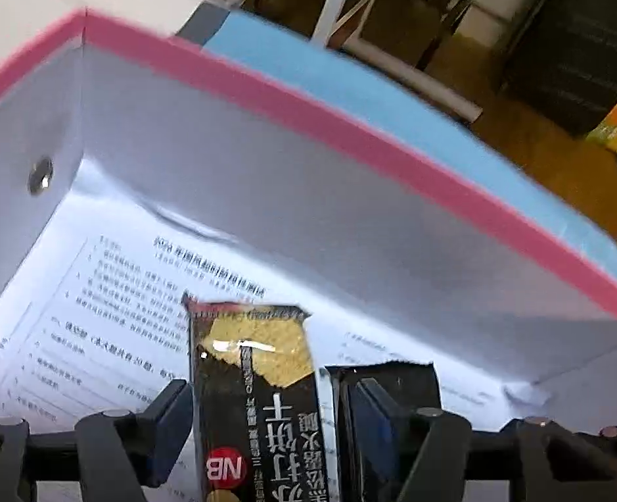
Prompt: Find which of the point at (476, 147) and the point at (483, 403) lies farther from the camera. Return JSON.
Response: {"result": "point at (476, 147)"}

Prompt: Give me the depth of the point at (365, 493). Report lengths in inches. Return JSON.
Response: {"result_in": 7.7}

Prompt: Depth check: which is nearer the camera, the point at (79, 157) or the point at (533, 226)? Return JSON.
Response: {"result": "point at (533, 226)"}

Prompt: Calculate the distance from the point at (533, 226) to the point at (152, 198). Report lengths in inches. Return JSON.
Response: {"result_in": 6.9}

Prompt: What's the z-distance of the point at (152, 198) from the camera in inches? Return JSON.
Response: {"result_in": 9.2}

